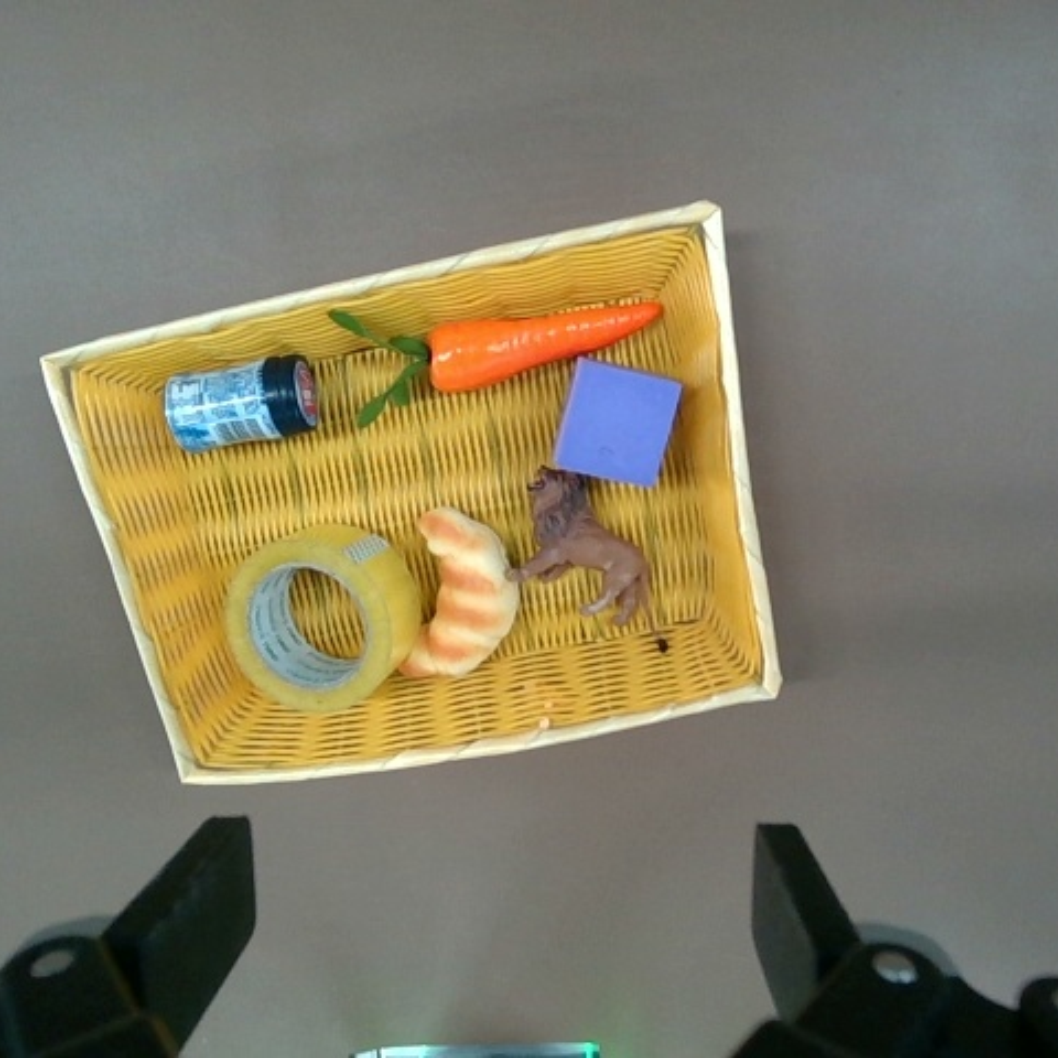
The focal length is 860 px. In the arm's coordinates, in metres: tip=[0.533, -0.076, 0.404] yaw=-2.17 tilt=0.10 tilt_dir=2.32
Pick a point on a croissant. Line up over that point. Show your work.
Croissant: pixel (477, 607)
Going straight down, the gripper lands at: (557, 501)
Gap right in the picture ≈ -0.051 m
Gap up in the picture ≈ -0.067 m
Picture right, in the arm's axes = (cos(yaw), sin(yaw)) = (cos(-2.17), sin(-2.17)) = (-0.564, -0.826)
Picture up, in the arm's axes = (-sin(yaw), cos(yaw)) = (0.826, -0.564)
Move = gap right * picture right + gap up * picture up = -0.051 * (-0.564, -0.826) + (-0.067) * (0.826, -0.564) = (-0.027, 0.080) m
New position = tip + move = (0.533, -0.076) + (-0.027, 0.080) = (0.506, 0.004) m
Distance to move = sqrt((-0.027)^2 + 0.080^2) = 0.084 m
Lined up before moving (within 0.02 m)? 0.084 >= 0.02, so no
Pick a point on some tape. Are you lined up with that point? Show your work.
Tape: pixel (314, 682)
Going straight down, the gripper lands at: (557, 501)
Gap right in the picture ≈ -0.154 m
Gap up in the picture ≈ -0.113 m
Picture right, in the arm's axes = (cos(yaw), sin(yaw)) = (cos(-2.17), sin(-2.17)) = (-0.564, -0.826)
Picture up, in the arm's axes = (-sin(yaw), cos(yaw)) = (0.826, -0.564)
Move = gap right * picture right + gap up * picture up = -0.154 * (-0.564, -0.826) + (-0.113) * (0.826, -0.564) = (-0.006, 0.191) m
New position = tip + move = (0.533, -0.076) + (-0.006, 0.191) = (0.527, 0.115) m
Distance to move = sqrt((-0.006)^2 + 0.191^2) = 0.191 m
Lined up (within 0.02 m)? 0.191 >= 0.02, so no
